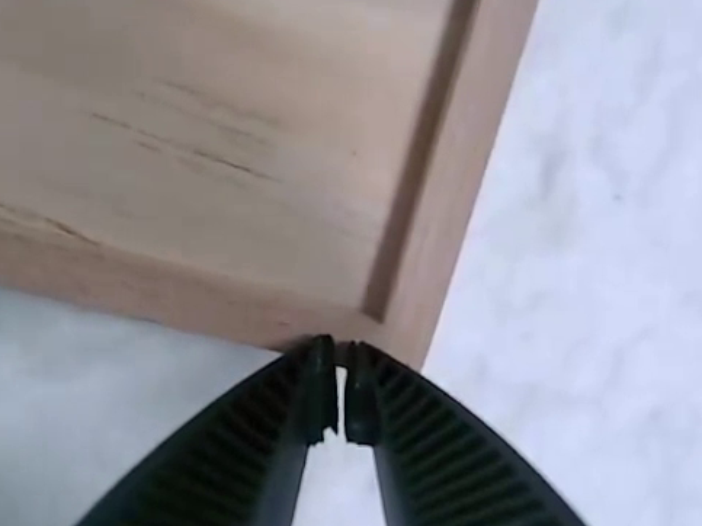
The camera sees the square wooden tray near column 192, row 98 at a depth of 12.1 cm.
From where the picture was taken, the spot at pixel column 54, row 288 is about 12.5 cm away.
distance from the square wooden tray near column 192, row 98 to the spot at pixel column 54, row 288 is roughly 4.4 cm
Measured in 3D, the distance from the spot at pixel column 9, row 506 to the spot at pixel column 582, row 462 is 11.6 cm.
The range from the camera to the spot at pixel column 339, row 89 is 12.0 cm.
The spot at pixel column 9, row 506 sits 13.4 cm from the camera.
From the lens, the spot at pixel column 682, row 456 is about 13.2 cm away.
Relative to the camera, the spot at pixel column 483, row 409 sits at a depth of 13.1 cm.
